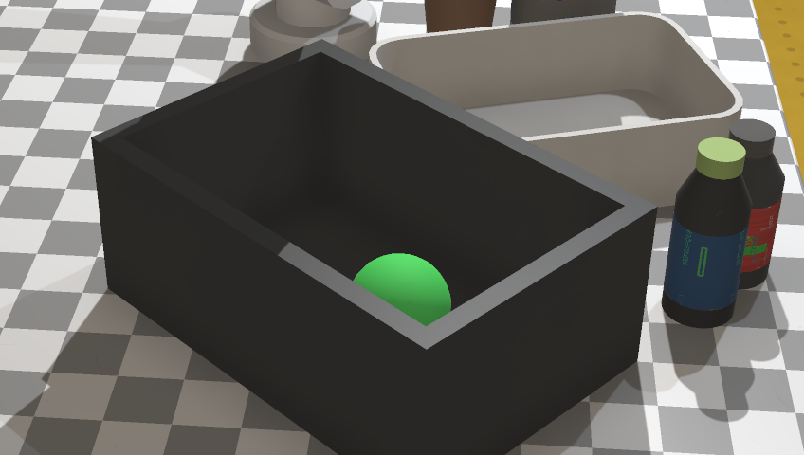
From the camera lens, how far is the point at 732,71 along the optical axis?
133.5 cm

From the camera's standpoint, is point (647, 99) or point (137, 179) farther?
point (647, 99)

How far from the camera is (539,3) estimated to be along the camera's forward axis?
1.274 m

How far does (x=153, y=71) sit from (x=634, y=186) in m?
0.433

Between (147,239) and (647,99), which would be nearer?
(147,239)

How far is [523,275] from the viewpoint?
87.7 cm

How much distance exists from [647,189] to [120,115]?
16.82 inches

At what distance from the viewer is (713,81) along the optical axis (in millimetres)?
1185

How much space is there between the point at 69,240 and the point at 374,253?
218mm

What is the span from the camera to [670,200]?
1156mm

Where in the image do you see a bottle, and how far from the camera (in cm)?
(708,237), 99.5 cm

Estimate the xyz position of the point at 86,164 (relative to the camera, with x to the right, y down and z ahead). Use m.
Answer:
(-0.242, -0.048, 1.193)

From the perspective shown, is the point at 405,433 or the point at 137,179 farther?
the point at 137,179

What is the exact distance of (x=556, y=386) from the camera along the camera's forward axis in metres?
0.940

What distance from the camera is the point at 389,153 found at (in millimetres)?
1085

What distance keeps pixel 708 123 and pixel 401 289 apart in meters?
0.300

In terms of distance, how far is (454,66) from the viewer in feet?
4.083

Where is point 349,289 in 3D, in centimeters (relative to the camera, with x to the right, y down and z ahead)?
(-2.9, 3.4, 86.3)
